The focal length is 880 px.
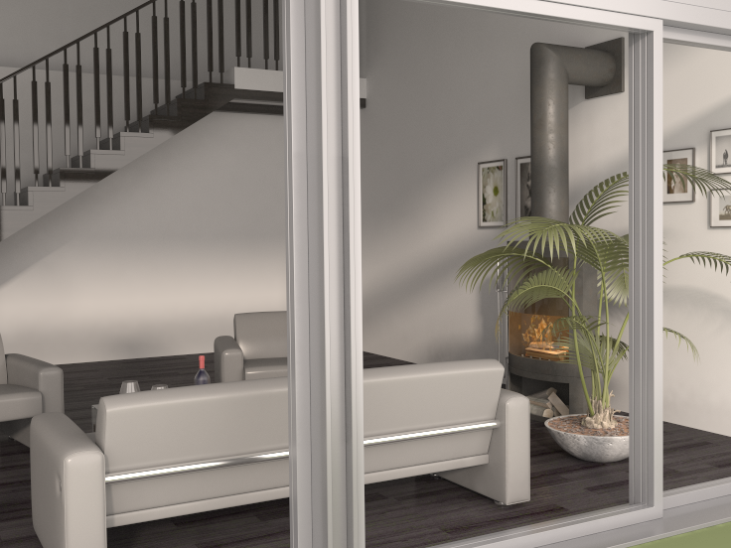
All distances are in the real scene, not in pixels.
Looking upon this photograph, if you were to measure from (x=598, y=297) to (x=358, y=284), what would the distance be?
3.79 metres

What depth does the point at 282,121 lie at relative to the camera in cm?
1021

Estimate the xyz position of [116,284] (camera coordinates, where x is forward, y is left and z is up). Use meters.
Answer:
(9.39, 2.63, -0.11)

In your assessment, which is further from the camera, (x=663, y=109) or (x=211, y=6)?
(x=211, y=6)

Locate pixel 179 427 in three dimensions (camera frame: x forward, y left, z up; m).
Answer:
(3.37, 0.71, -0.58)

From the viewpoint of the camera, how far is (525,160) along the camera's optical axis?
7165 millimetres

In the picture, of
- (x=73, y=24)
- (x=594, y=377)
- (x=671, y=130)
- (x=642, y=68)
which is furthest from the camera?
(x=73, y=24)

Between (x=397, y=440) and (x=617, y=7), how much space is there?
2067mm

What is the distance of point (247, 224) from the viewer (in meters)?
10.1

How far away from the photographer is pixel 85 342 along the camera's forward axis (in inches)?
365

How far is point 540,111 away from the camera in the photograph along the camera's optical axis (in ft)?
19.7

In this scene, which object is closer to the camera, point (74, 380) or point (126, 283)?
point (74, 380)

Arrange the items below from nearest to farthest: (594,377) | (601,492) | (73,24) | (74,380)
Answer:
(601,492), (594,377), (74,380), (73,24)

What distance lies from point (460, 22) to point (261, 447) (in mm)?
5462

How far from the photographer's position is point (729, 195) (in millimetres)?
5412

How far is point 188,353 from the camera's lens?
9.78m

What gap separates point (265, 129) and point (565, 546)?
7.38 metres

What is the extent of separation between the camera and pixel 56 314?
29.9 feet

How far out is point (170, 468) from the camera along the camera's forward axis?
3.37 meters

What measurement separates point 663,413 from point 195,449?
3.71 metres

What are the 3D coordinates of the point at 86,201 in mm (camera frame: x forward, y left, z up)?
(9216, 2890, 759)

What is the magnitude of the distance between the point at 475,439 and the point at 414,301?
15.5 ft
